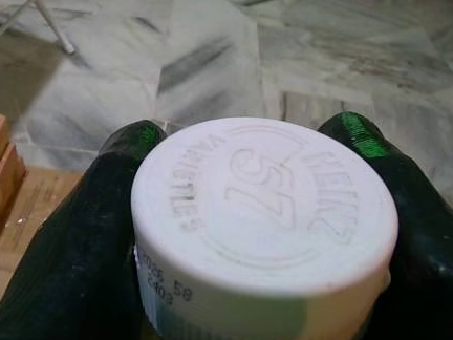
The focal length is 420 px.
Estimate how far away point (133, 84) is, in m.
1.193
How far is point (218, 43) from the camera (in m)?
1.390
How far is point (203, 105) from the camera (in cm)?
118.5
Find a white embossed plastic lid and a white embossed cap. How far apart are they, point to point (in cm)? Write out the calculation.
White embossed plastic lid: at (256, 206), depth: about 5.9 cm
White embossed cap: at (265, 227), depth: about 5.7 cm
Difference across the image: about 0.3 cm
Depth difference = 5.9 - 5.7 = 0.2 cm
Straight-line distance = sqrt(difference across the image^2 + depth difference^2) = sqrt(0.3^2 + 0.2^2) = 0.4 cm
